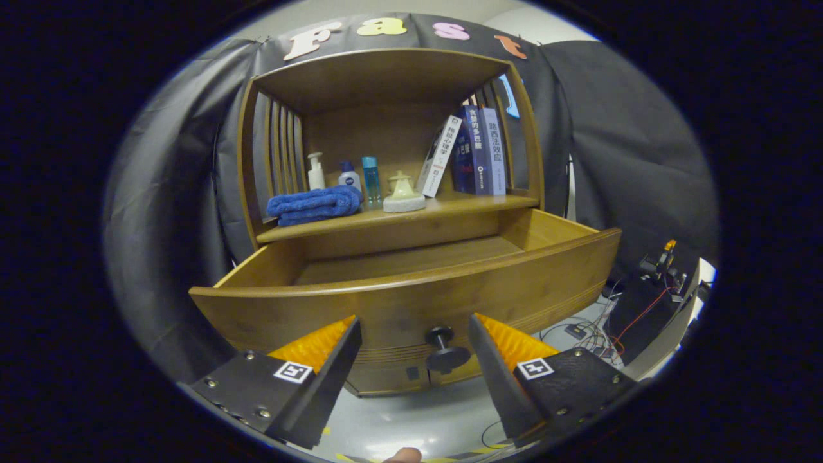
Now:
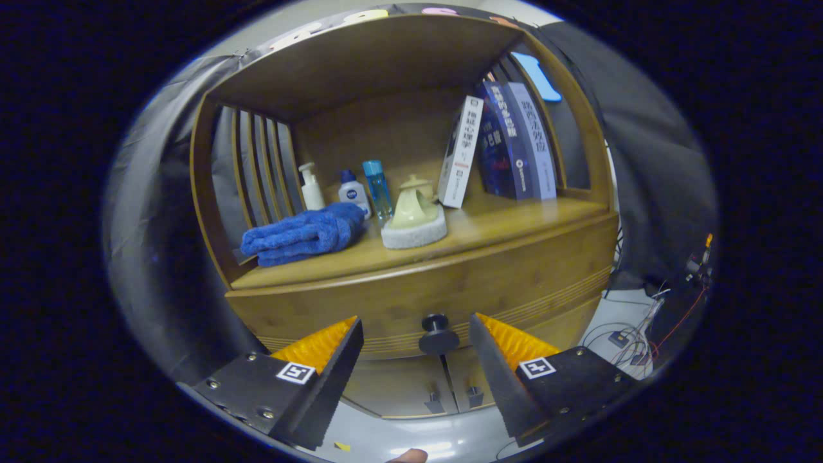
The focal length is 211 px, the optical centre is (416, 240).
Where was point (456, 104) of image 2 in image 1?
[441, 120]
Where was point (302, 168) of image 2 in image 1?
[311, 156]
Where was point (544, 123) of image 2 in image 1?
[503, 140]
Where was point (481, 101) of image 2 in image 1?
[460, 120]
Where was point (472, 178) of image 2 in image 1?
[445, 177]
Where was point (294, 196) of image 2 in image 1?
[300, 178]
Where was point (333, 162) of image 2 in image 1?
[335, 154]
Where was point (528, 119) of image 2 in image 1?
[492, 136]
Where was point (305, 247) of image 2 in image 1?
[325, 210]
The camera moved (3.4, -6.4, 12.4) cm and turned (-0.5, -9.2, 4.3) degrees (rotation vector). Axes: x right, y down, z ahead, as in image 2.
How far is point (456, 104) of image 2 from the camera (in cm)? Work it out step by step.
Match in image 1: (441, 120)
Lens distortion: too large to triangulate
Depth by eye ≈ 45.1 cm
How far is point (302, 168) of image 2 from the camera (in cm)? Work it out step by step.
Match in image 1: (311, 156)
Lens distortion: too large to triangulate
Depth by eye ≈ 40.8 cm
